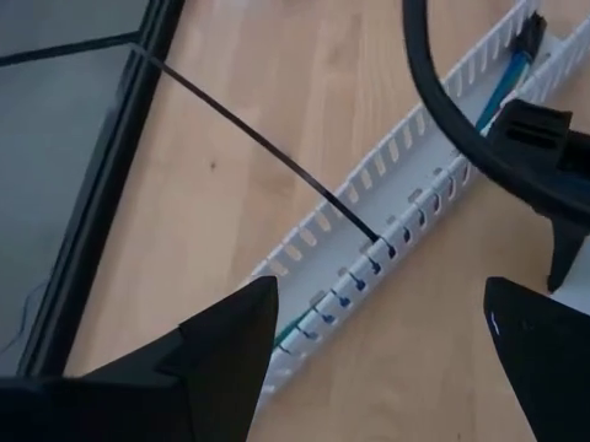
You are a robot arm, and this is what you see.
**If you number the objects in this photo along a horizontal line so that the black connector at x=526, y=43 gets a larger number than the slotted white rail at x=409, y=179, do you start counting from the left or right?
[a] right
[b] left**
b

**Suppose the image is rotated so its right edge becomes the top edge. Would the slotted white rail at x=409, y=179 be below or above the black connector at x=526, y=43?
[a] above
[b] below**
b

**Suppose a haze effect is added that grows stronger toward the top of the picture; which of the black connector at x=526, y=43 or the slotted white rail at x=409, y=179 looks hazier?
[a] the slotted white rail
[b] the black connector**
b

